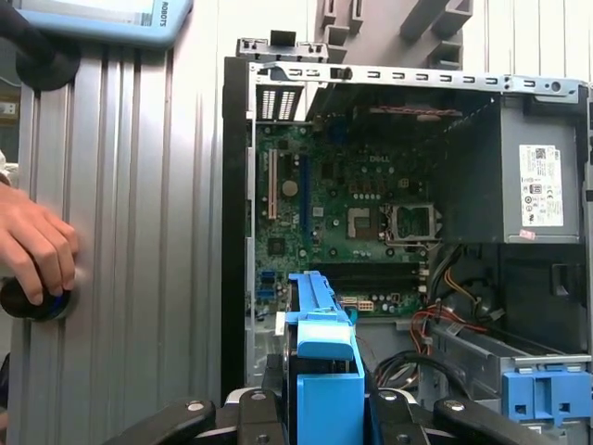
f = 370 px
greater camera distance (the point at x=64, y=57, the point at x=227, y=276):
point at x=64, y=57
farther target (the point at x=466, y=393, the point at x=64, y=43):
point at x=64, y=43
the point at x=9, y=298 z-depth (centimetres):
39.5
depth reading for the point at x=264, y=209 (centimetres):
45.3
